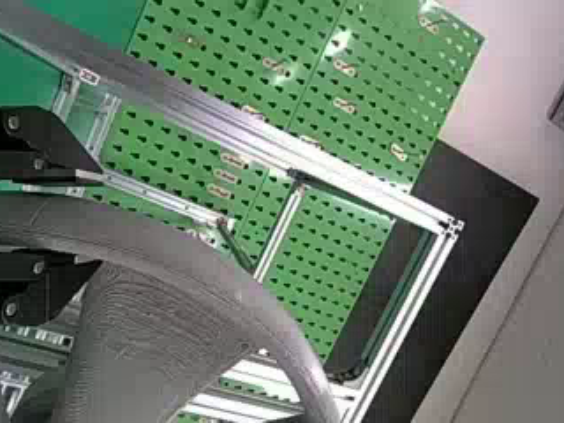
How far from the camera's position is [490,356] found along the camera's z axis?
1780 mm

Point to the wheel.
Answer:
[155,244]

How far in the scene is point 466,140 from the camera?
1511mm

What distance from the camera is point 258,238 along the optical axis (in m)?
1.212

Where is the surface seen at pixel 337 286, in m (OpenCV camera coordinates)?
(0.192, 0.262, 1.343)

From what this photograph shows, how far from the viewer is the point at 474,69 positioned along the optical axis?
1465mm

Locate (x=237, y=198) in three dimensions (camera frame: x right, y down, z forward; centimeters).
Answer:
(-13.9, -4.0, 116.4)

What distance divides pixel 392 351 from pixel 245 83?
90.4 centimetres

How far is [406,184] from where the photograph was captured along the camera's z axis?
4.406 ft

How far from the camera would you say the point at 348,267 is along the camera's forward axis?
1341 mm

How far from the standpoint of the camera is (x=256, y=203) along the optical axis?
3.894 ft

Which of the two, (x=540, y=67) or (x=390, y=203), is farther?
(x=540, y=67)

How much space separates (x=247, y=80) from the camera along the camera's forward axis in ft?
3.608

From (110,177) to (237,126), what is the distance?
2.740ft

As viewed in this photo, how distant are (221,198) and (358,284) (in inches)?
23.16

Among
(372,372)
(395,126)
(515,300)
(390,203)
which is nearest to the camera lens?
(390,203)

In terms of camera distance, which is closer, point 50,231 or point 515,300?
point 50,231

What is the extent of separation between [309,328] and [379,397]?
0.566 metres
